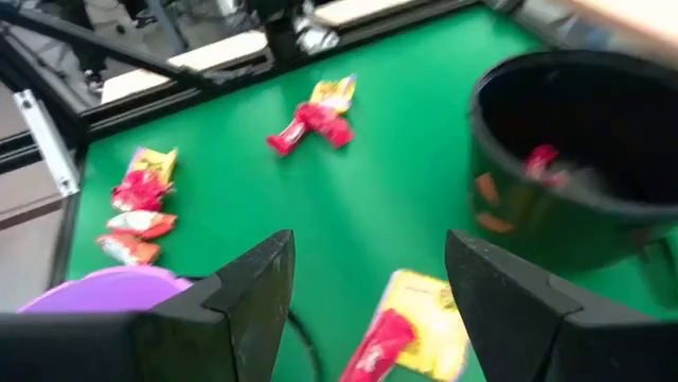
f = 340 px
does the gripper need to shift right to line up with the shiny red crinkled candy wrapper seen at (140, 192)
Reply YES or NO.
NO
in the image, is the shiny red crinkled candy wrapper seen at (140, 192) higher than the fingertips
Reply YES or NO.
YES.
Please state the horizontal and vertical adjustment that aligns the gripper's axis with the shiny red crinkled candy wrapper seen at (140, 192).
To line the gripper up with the shiny red crinkled candy wrapper seen at (140, 192) in its own frame, it should move 10.2 inches to the left and 3.9 inches down.
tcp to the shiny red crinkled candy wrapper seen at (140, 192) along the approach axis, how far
The forward distance from the fingertips along the tool axis to the shiny red crinkled candy wrapper seen at (140, 192) is 12.0 inches.
